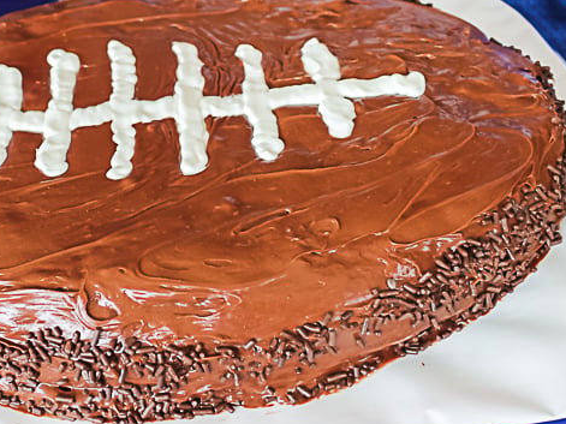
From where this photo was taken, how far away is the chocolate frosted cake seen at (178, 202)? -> ~0.569m.
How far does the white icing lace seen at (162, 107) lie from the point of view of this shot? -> ~0.616m.
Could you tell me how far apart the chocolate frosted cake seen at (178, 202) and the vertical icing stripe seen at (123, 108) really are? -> ~0.068m.
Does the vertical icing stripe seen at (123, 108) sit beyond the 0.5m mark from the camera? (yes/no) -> Yes.
